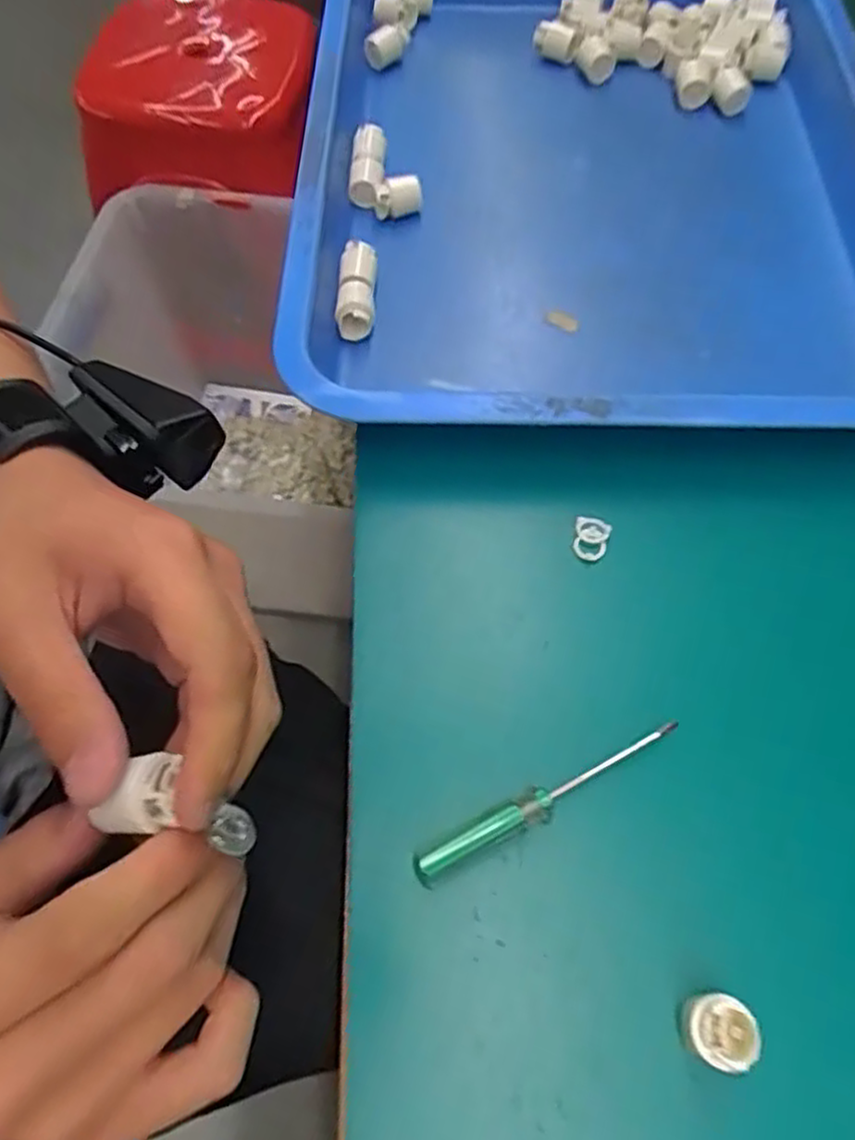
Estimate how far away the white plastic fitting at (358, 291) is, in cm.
40.5
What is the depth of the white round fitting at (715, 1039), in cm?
24.6
